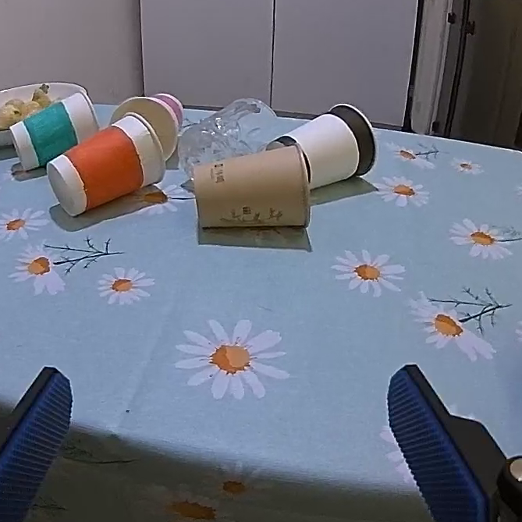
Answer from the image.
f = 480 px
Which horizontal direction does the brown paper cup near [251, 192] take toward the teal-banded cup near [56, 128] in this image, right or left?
left
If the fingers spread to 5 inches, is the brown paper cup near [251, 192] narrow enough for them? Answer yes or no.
yes
